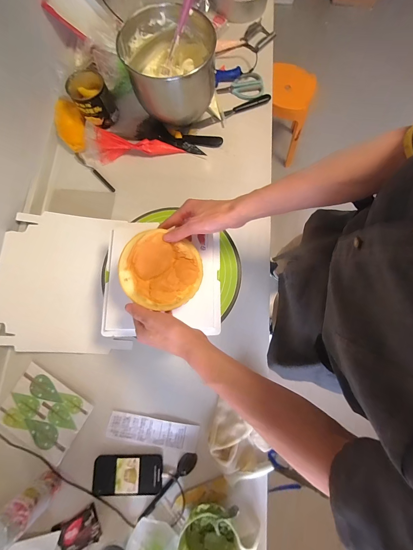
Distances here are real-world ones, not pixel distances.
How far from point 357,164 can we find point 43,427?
0.82 m

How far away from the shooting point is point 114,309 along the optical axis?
55.1 cm

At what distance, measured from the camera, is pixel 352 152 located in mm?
318

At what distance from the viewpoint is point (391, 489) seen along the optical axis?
8.99 inches

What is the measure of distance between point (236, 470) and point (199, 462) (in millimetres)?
85

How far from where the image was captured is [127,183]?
2.449ft

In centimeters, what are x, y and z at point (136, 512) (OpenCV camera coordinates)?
(-14.6, 50.3, 61.6)

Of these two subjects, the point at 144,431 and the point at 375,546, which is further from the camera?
the point at 144,431

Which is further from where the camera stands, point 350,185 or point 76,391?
point 76,391

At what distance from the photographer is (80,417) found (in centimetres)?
64.8

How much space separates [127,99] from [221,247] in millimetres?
572

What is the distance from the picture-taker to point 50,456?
25.36 inches

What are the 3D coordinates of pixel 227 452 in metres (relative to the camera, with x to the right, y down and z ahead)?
(0.050, 0.383, 0.608)

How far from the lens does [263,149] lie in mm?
741

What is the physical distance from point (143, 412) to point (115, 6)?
119.0cm

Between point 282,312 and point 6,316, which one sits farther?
point 6,316

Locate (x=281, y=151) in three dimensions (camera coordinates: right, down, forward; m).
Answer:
(0.491, -0.806, 1.619)

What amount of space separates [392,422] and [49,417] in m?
0.71

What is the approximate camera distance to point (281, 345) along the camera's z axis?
1.619 ft

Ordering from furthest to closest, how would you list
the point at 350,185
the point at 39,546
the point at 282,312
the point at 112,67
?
the point at 112,67 → the point at 39,546 → the point at 282,312 → the point at 350,185

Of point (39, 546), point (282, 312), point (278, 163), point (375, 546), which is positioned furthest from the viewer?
point (278, 163)

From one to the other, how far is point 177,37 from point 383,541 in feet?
2.98

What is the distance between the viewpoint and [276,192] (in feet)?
1.25
